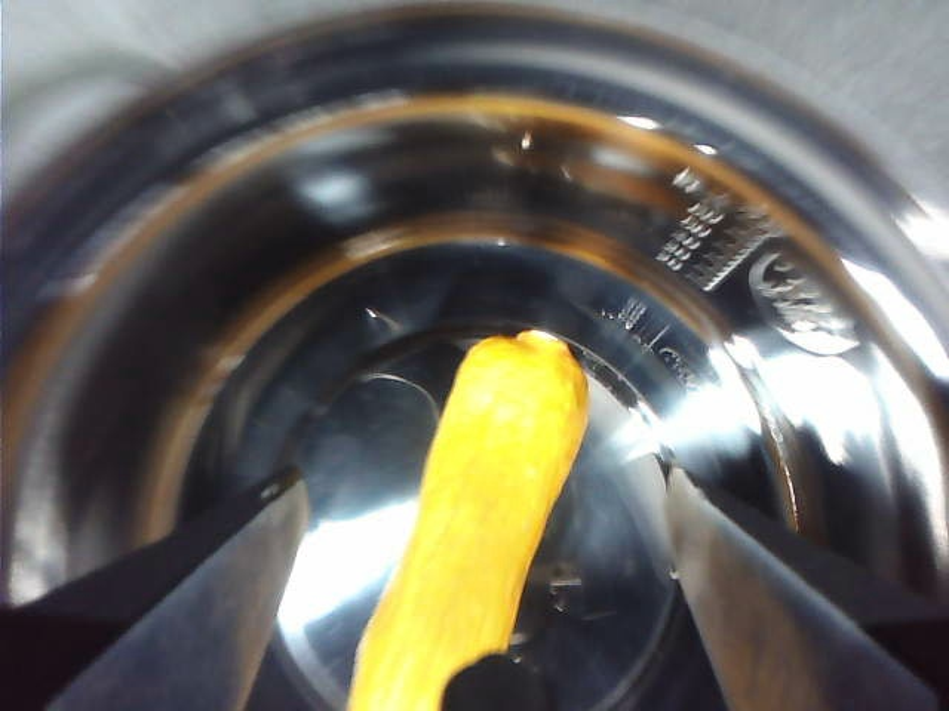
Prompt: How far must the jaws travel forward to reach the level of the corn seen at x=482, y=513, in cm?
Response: Still 2.2cm.

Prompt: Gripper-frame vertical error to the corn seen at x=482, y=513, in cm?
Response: The gripper should go 2.2cm down.

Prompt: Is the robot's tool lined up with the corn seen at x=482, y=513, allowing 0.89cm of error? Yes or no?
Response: No.

